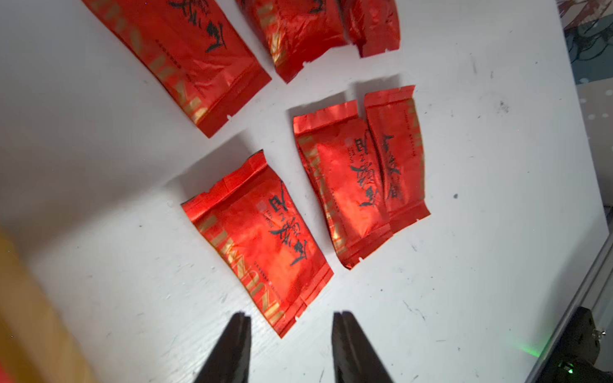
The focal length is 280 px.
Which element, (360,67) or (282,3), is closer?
(282,3)

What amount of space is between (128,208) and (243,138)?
0.245ft

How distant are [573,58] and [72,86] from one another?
654mm

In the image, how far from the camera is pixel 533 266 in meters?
0.359

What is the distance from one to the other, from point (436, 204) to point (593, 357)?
364 mm

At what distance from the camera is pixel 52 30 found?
0.416 ft

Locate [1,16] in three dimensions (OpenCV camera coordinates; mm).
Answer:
(-142, -76, 118)

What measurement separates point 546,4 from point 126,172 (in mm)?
515

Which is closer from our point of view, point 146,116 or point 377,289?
point 146,116

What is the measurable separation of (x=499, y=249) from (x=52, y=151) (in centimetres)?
39.3

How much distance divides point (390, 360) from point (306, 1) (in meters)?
0.261

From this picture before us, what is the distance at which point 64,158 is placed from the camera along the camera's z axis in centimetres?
13.3

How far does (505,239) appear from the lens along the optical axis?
328mm

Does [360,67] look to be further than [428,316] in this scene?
No

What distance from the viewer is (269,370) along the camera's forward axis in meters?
0.196

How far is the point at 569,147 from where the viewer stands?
0.400m

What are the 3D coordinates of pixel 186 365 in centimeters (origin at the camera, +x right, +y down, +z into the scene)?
(-7.0, 9.4, 16.9)

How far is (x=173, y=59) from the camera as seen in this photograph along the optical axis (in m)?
0.143

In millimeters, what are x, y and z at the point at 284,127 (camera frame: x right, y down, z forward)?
(-16, -42, 191)

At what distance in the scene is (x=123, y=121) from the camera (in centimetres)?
14.4

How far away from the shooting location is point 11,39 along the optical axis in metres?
0.120

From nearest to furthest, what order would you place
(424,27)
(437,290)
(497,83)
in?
1. (424,27)
2. (437,290)
3. (497,83)

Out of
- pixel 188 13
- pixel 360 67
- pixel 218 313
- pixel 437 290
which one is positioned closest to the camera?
pixel 188 13
